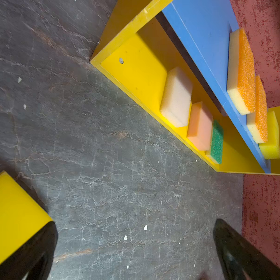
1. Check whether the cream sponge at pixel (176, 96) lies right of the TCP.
Yes
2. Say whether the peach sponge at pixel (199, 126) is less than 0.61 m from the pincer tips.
Yes
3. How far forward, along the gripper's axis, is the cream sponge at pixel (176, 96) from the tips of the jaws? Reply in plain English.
The cream sponge at pixel (176, 96) lies ahead of the gripper tips, along the gripper axis, by 0.275 m.
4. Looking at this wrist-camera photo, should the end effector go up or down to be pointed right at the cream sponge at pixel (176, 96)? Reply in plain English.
In this camera frame, the fingers aim at the cream sponge at pixel (176, 96) once they move up.
